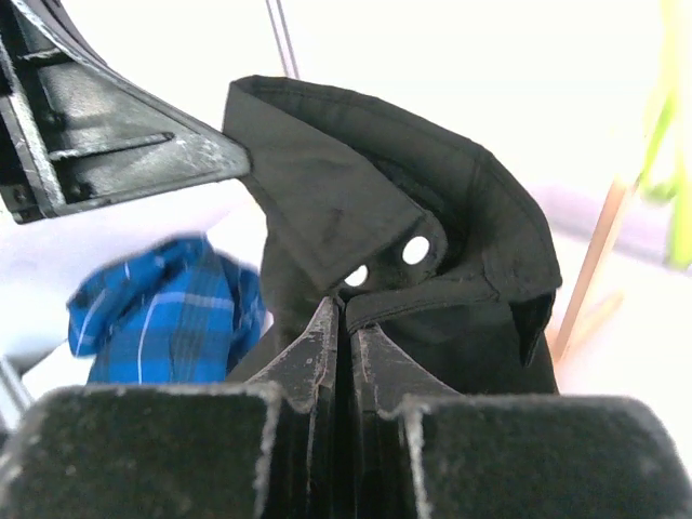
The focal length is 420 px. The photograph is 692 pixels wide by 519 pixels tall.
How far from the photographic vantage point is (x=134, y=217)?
0.773m

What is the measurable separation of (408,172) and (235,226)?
0.686 metres

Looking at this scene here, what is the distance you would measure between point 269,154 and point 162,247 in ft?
1.715

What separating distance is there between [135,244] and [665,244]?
88.7 centimetres

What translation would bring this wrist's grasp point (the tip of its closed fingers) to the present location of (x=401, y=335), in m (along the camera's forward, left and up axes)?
(0.007, -0.021, -0.011)

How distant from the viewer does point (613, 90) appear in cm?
53.0

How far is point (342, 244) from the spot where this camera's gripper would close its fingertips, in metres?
0.029

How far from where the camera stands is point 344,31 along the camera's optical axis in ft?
2.493

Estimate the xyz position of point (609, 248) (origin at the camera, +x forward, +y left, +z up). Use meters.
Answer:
(0.380, -0.236, 0.010)

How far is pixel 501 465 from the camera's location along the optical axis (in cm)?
3.1

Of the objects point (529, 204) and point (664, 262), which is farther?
point (664, 262)

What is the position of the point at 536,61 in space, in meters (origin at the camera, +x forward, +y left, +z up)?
(0.568, -0.254, 0.270)

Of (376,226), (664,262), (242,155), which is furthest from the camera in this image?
(664,262)

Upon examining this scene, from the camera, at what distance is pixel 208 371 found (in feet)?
1.698

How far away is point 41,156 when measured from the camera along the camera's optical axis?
0.543 feet

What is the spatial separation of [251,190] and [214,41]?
0.693 m

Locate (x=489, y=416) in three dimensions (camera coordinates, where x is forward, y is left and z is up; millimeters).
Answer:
(33, -11, -12)

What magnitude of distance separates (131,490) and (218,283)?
0.588 meters

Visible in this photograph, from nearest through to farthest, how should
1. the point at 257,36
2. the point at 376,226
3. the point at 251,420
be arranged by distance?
the point at 251,420 < the point at 376,226 < the point at 257,36

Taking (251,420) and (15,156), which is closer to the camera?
(251,420)

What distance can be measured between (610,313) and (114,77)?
2.021 feet

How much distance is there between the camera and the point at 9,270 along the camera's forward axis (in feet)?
2.150

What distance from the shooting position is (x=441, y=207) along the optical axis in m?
0.189

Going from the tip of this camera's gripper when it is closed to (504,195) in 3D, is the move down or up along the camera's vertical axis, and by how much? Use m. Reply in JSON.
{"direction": "up", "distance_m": 0.043}

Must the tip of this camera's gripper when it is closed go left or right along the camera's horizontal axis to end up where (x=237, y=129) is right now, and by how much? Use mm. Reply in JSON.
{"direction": "left", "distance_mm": 52}

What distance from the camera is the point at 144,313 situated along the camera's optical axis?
560mm

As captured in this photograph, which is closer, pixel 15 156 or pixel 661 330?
pixel 15 156
